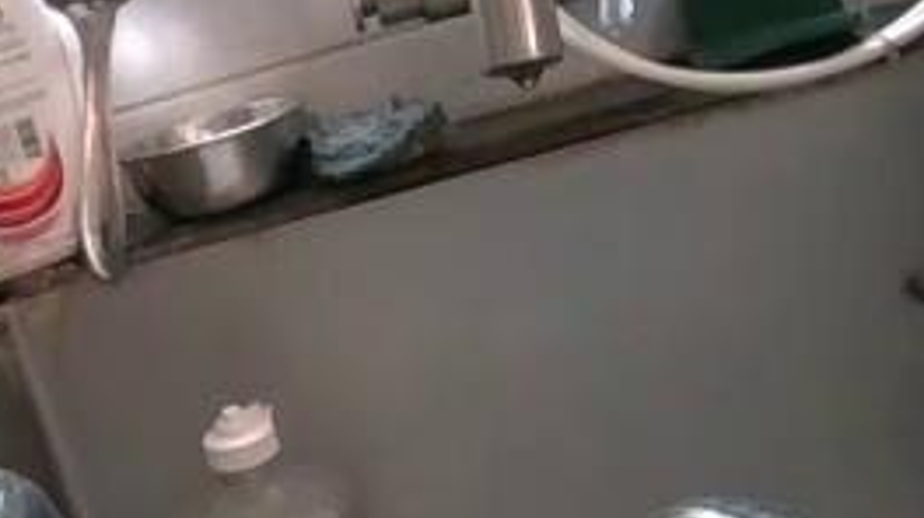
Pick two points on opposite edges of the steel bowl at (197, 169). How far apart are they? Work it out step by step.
True size ≈ 7.5 cm
Opposite edges: (139, 189), (305, 133)
Apparent size = sqrt((305 - 139)^2 + (189 - 133)^2) = 175 px
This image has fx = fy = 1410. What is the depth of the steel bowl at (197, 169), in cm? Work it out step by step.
Depth = focal length * true size / apparent size = 1410 * 7.5 / 175 = 60.4 cm
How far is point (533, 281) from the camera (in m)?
0.600
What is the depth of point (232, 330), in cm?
61.0
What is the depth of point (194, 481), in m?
0.575
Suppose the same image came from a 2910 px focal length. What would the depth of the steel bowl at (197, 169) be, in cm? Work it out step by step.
Depth = focal length * true size / apparent size = 2910 * 7.5 / 175 = 124.7 cm
